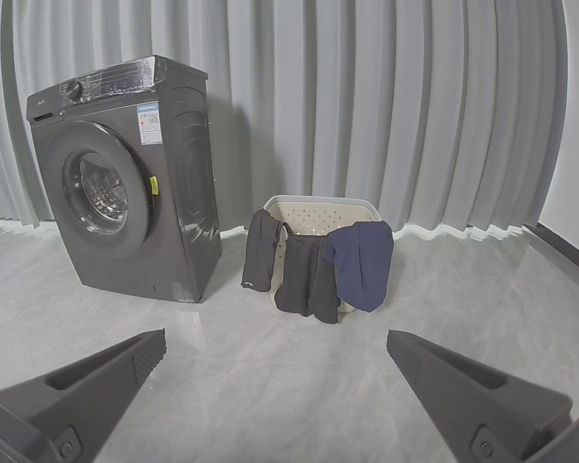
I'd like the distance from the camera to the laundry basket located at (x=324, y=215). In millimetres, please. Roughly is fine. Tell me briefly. The laundry basket located at (x=324, y=215) appears at a camera distance of 931 mm.
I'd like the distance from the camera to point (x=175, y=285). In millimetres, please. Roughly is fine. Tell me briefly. Point (x=175, y=285) appears at a camera distance of 806 mm.
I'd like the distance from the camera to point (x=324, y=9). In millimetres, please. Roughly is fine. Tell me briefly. Point (x=324, y=9) appears at a camera distance of 815 mm.
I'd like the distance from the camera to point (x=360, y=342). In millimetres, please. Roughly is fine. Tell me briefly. Point (x=360, y=342) appears at a camera distance of 740 mm.
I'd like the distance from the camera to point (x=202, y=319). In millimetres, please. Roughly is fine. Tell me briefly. Point (x=202, y=319) appears at a camera distance of 806 mm.
